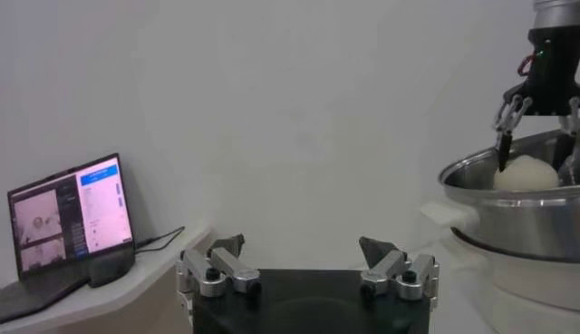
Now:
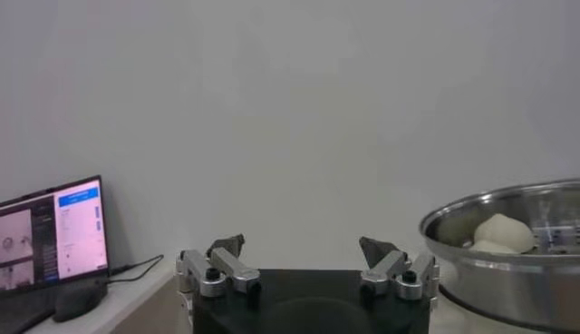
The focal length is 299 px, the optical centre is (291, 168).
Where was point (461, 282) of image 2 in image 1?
[483, 225]
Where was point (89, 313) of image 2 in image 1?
[120, 279]
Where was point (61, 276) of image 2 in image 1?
[90, 250]
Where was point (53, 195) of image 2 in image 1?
[74, 175]
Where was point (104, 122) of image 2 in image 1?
[117, 101]
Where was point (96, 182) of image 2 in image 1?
[114, 160]
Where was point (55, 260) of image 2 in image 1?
[83, 236]
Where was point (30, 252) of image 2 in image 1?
[59, 230]
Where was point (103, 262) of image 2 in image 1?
[128, 236]
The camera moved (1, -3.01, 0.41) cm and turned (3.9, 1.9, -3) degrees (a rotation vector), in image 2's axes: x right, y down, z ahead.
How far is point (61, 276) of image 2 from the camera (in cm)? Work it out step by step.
Same point in image 1: (90, 250)
Lens distortion: small
Without the rotation = (90, 250) rotated by (-3.9, -1.9, 3) degrees = (66, 263)
Shift in y = 263 − 276 = -13 px
Pixels from centre = 263 − 168 = 95 px
Depth = (focal length × move down − pixels from centre × move ahead) ÷ shift = (299 × (-3.01) − 95 × 0.41) ÷ (-13) = (-899.99 − 38.95) ÷ (-13) = -938.94 ÷ (-13) = 72.2 cm
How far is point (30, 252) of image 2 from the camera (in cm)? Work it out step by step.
Same point in image 1: (59, 230)
Lens distortion: small
Without the rotation = (59, 230) rotated by (-3.9, -1.9, 3) degrees = (35, 240)
Shift in y = 240 − 252 = -12 px
Pixels from centre = 240 − 168 = 72 px
Depth = (focal length × move down − pixels from centre × move ahead) ÷ shift = (299 × (-3.01) − 72 × 0.41) ÷ (-12) = (-899.99 − 29.52) ÷ (-12) = -929.51 ÷ (-12) = 77.5 cm
